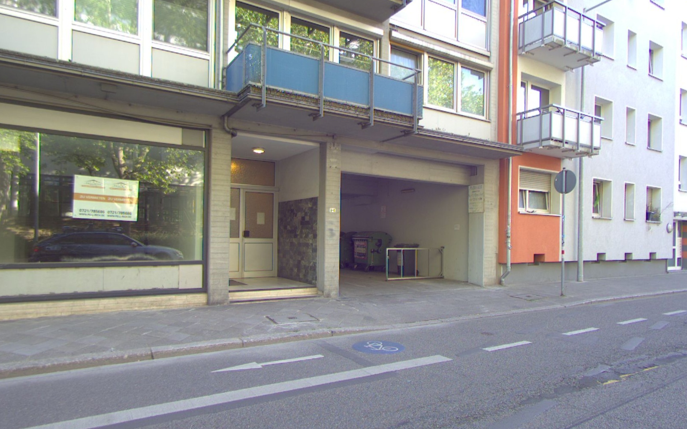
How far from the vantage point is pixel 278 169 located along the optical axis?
1139cm

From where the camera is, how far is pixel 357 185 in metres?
16.2

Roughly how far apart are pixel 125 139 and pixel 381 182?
34.4 feet

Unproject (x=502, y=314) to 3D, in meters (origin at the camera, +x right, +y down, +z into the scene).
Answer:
(3.15, 1.92, 8.48)

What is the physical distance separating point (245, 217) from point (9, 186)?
19.9 feet

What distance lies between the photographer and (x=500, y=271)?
1247 centimetres

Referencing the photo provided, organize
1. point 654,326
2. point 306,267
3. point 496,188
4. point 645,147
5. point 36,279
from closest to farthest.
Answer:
point 36,279, point 654,326, point 306,267, point 496,188, point 645,147

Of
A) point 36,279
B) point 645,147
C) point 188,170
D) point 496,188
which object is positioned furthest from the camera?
point 645,147

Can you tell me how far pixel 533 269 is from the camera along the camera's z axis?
1363 cm

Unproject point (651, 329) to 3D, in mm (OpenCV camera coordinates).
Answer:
(5126, 1858, 7241)

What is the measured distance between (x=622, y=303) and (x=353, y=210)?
10.2 m

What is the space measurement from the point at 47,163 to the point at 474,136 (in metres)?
12.8

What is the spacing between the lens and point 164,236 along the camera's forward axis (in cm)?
1155

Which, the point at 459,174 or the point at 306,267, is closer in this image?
the point at 306,267

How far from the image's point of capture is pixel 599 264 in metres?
15.7

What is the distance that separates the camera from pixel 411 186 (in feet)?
49.2

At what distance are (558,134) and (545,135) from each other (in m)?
0.46

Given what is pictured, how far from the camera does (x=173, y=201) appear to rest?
1071 cm

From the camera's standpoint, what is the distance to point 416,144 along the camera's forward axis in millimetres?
10928

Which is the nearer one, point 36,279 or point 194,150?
point 36,279

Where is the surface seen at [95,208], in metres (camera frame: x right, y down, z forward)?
(-4.28, -0.10, 7.10)

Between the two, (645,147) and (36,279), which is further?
(645,147)

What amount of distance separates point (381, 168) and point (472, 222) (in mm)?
3476
